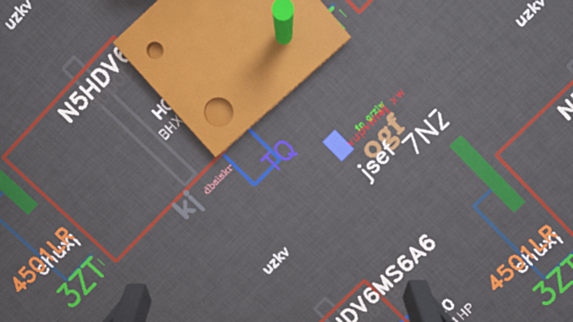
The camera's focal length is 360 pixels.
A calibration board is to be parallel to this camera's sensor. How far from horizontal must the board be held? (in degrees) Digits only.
5
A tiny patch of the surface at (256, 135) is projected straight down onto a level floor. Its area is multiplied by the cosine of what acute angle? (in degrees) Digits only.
0
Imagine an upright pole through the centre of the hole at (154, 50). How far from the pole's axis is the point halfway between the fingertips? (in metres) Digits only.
0.12
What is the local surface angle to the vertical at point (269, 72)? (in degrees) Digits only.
90
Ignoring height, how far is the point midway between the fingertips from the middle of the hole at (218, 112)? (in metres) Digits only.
0.07
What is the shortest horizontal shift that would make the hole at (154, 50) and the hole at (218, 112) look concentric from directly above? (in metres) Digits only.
0.05
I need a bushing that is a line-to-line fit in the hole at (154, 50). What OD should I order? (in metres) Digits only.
0.01
